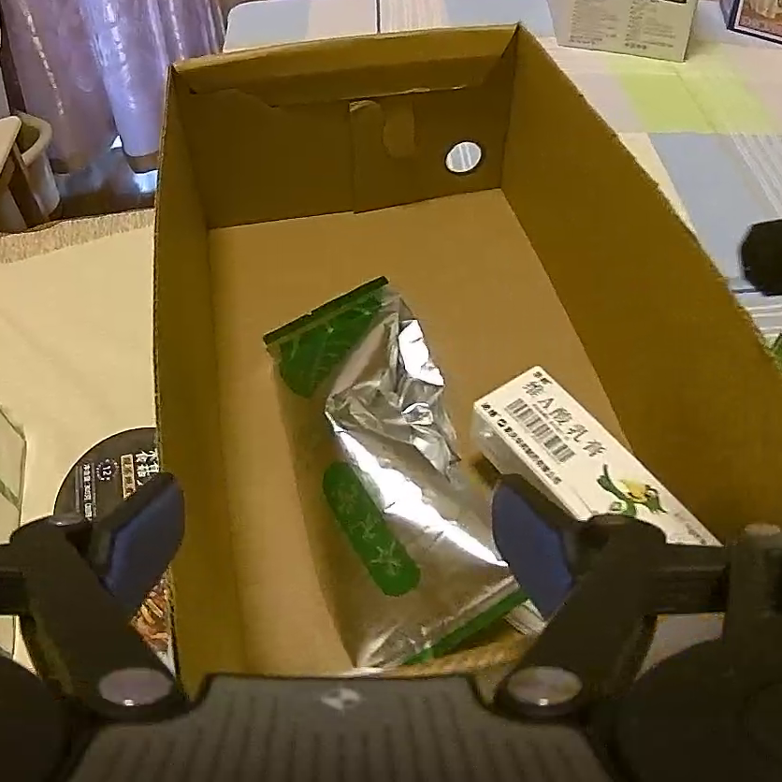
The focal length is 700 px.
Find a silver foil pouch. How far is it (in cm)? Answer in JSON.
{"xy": [412, 572], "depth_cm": 26.9}
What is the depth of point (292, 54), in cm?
37.1
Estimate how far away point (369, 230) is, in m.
0.453
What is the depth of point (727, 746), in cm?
4.6
